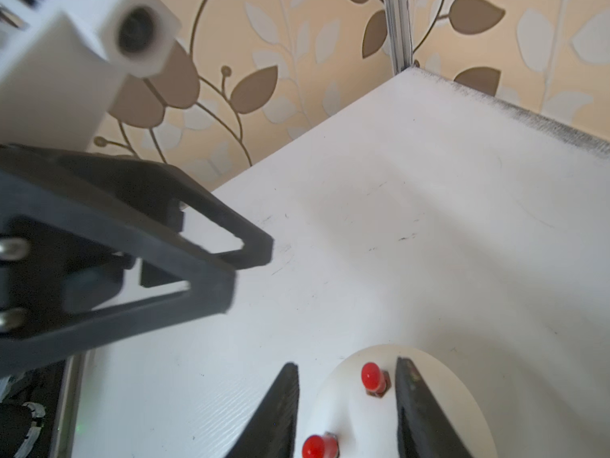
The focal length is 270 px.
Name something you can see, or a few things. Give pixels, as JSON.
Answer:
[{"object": "white dome", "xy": [347, 409]}, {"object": "red screw protection sleeves", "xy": [369, 374]}]

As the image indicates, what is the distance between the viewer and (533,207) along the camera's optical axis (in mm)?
278

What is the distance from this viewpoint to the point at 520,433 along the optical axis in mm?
189

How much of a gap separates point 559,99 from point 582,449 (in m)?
0.39

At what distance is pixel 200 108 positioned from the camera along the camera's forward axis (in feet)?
1.71

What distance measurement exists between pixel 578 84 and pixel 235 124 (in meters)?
0.55

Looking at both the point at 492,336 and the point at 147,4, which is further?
the point at 492,336

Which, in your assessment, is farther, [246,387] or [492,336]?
[246,387]

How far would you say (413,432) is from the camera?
0.06 meters

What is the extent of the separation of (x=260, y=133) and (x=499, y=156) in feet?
1.47

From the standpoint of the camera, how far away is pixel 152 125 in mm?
511

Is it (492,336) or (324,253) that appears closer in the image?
(492,336)

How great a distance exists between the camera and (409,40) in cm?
54.3

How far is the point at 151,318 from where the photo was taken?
107 millimetres

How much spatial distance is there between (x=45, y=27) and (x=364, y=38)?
0.58 metres

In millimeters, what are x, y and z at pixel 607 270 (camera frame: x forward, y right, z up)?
(217, 286, -37)

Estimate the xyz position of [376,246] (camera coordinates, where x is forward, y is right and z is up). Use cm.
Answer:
(33.2, 9.2, -2.0)

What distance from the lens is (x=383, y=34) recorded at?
0.56 m
